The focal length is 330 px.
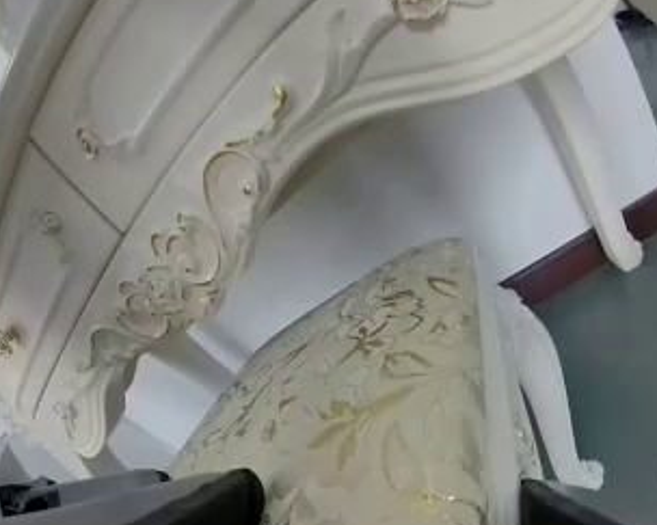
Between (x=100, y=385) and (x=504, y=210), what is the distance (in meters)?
0.686

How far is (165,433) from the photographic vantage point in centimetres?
107.0

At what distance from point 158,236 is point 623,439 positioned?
2.210ft

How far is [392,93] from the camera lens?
0.512 ft

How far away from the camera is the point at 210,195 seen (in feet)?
0.678

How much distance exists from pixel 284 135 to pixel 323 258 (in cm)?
51.3

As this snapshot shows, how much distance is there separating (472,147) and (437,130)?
7.0cm

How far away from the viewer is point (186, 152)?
0.653ft

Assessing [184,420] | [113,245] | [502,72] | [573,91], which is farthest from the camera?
[184,420]

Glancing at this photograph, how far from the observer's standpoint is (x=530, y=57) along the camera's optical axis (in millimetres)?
127

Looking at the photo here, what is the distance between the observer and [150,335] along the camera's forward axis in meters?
0.266

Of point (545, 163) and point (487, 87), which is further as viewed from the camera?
point (545, 163)

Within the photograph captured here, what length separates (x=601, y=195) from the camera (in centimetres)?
44.1

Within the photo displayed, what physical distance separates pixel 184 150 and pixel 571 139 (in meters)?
0.532

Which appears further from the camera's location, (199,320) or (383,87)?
(199,320)

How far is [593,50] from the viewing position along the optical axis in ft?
1.246

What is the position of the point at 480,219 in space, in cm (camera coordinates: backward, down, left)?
(-59.6, -9.2, -29.4)

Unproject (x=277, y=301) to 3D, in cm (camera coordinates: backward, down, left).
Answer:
(-75.5, 8.8, 11.8)

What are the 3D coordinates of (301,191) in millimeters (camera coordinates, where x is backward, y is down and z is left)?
(-622, -134, 52)

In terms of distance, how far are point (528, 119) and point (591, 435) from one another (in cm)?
57.4

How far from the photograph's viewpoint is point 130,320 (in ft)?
0.855

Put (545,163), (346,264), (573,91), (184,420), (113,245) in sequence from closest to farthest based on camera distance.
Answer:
(113,245) → (573,91) → (545,163) → (346,264) → (184,420)

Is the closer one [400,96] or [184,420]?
[400,96]
